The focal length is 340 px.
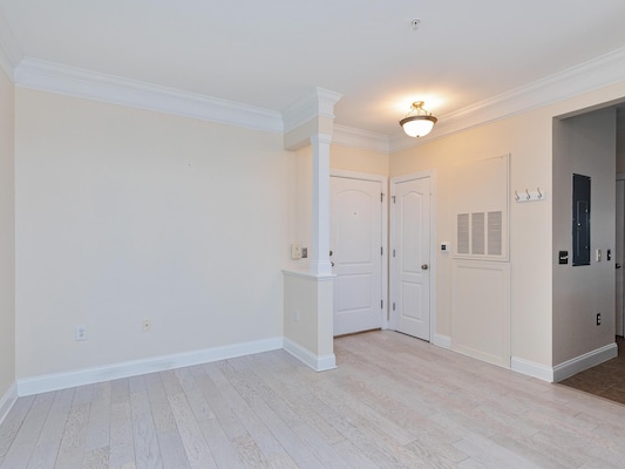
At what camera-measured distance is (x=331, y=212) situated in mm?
4441

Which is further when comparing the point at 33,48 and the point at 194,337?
the point at 194,337

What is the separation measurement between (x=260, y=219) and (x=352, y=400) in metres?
2.12

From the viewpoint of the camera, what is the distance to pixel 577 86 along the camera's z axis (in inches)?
111

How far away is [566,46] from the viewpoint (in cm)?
248

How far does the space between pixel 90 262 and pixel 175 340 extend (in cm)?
107

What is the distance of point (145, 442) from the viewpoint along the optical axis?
2.21m

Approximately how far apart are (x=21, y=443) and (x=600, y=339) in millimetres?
5005

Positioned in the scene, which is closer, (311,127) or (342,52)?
(342,52)

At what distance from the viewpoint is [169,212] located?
3465 mm

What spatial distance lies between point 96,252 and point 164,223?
2.03 feet

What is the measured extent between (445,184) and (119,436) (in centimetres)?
383

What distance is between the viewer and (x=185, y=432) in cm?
232

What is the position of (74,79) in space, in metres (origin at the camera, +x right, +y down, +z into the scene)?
(-2.04, -1.33, 3.06)

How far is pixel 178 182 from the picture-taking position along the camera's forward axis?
351cm

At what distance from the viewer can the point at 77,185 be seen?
310cm

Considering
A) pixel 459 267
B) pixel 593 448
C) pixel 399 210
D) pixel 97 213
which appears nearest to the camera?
pixel 593 448

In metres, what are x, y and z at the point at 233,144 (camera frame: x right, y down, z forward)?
(-0.85, -0.98, 3.80)

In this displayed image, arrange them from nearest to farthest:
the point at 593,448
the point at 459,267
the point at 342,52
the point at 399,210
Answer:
the point at 593,448 → the point at 342,52 → the point at 459,267 → the point at 399,210

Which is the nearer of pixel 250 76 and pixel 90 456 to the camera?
pixel 90 456

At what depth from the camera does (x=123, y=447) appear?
2169 mm

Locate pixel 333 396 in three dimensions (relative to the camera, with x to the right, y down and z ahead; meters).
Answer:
(0.18, 1.32, 2.79)

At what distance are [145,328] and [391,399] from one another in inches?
92.3
